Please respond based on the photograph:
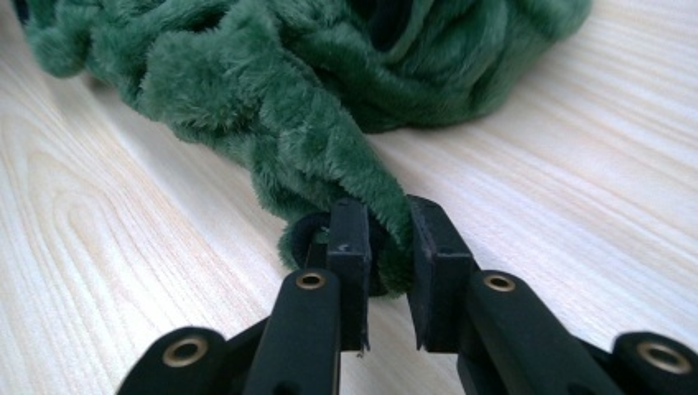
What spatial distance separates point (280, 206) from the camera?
12.4 cm

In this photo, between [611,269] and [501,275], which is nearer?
[501,275]

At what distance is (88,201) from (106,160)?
0.024 metres

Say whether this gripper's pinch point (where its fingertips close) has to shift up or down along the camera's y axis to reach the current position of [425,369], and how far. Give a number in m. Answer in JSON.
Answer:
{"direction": "down", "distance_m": 0.048}

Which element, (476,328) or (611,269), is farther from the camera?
(611,269)

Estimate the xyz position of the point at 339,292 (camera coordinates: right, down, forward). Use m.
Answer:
(-0.001, 0.018, 0.068)

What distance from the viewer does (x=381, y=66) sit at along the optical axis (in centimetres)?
12.4

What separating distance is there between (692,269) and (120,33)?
0.723 feet

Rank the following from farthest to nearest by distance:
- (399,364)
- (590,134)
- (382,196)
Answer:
(590,134) > (399,364) > (382,196)

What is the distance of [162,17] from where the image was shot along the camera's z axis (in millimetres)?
126

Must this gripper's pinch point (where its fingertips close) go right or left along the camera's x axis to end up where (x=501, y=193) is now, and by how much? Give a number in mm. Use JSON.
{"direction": "right", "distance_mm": 53}

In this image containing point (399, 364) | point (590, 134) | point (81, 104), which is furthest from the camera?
point (81, 104)

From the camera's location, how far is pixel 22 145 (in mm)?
194

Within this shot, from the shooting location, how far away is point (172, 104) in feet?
0.370

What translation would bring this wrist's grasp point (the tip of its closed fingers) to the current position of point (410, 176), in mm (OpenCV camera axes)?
(18, -17, 40)

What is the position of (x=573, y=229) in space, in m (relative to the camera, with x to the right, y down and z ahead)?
(0.084, 0.012, 0.132)

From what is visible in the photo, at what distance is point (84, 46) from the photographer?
0.554 ft

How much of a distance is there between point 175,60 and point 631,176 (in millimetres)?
169

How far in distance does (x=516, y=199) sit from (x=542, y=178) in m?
0.015

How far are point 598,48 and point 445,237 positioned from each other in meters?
0.156

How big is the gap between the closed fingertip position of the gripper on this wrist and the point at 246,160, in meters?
0.049

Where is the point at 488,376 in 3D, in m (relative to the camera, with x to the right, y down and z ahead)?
(0.026, 0.033, 0.067)

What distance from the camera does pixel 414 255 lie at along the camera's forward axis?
91 mm

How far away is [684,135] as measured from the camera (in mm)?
143

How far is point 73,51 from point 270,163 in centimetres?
13.4

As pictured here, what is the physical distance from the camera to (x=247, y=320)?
0.435 feet

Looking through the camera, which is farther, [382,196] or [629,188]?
[629,188]
